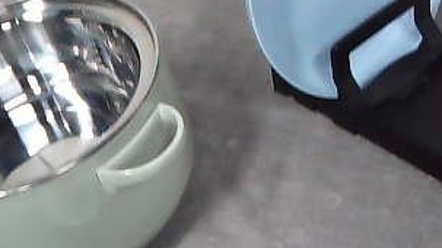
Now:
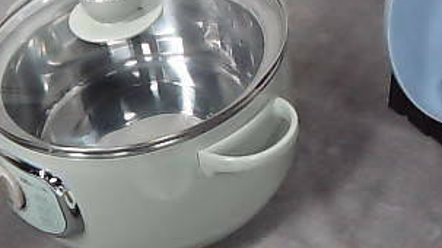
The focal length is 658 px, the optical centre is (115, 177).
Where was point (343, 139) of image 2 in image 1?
[239, 129]
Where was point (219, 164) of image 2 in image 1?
[119, 179]
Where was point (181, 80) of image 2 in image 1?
[74, 105]
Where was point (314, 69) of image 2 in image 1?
[201, 69]
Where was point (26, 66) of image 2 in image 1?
out of view
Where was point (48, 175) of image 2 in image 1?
out of view
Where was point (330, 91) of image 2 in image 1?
[219, 86]
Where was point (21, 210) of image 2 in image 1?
out of view
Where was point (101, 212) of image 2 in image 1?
out of view
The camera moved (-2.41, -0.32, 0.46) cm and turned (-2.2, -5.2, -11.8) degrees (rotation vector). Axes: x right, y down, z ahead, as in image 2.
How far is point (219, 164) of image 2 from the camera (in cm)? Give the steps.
Same point in image 1: (119, 179)
Lens distortion: small
Corrected for the turn = (119, 179) rotated by (2.2, 5.2, 11.8) degrees = (181, 161)
Parallax in x = 181 - 219 = -38 px
Pixels from centre = 181 - 115 = 66 px
Depth = (focal length × move right - pixels from centre × move ahead) / parallax = (658 × (-2.41) - 66 × 0.46) / (-38) = (-1585.78 - 30.36) / (-38) = -1616.14 / (-38) = 42.5 cm
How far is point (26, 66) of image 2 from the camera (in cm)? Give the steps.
Same point in image 1: out of view, so can't triangulate
Depth ≈ 53.4 cm
